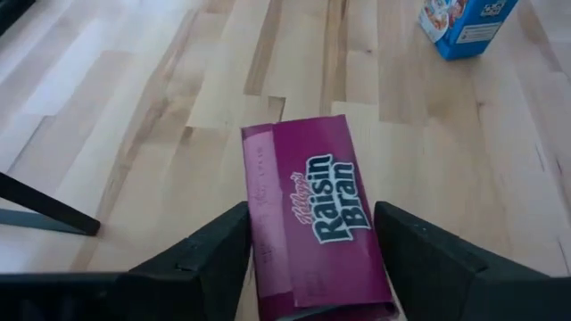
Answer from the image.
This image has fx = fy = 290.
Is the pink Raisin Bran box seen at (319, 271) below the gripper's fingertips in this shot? Yes.
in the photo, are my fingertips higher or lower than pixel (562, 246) In the photo, the fingertips appear higher than pixel (562, 246).
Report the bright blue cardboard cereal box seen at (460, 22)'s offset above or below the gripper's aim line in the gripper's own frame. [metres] The up/down move of the end effector in its own frame that lines it up with the bright blue cardboard cereal box seen at (460, 22) is 0.087 m up.
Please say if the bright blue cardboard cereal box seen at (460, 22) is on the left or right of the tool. Right for the bright blue cardboard cereal box seen at (460, 22).
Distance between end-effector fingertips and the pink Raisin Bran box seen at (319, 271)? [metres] 0.032 m, roughly.
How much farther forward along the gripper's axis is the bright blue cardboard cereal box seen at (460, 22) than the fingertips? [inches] 7.6 in from the fingertips.
